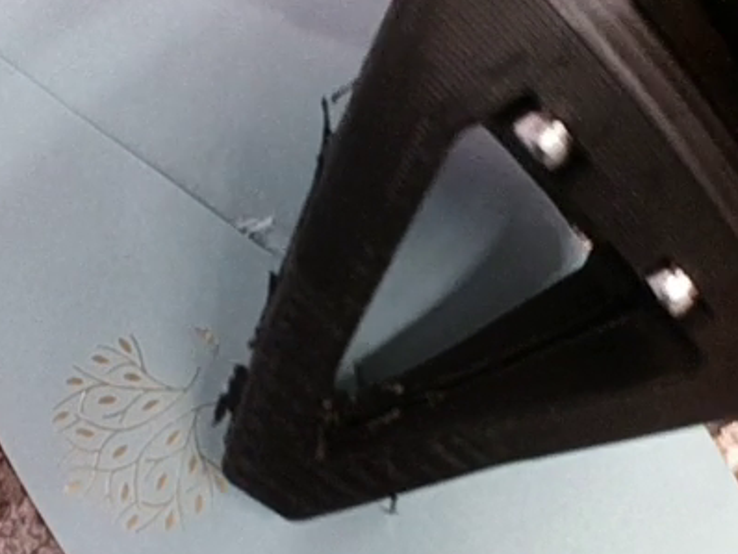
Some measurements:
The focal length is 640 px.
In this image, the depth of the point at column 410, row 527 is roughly 3.9 in.
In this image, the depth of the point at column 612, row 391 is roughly 2.7 in.
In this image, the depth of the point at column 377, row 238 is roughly 2.4 in.
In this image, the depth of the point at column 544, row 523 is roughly 4.1 in.
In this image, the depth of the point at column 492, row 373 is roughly 3.3 in.
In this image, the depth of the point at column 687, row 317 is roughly 2.3 in.
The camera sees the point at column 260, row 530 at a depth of 3.7 in.
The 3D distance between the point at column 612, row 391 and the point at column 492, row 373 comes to 0.7 in.
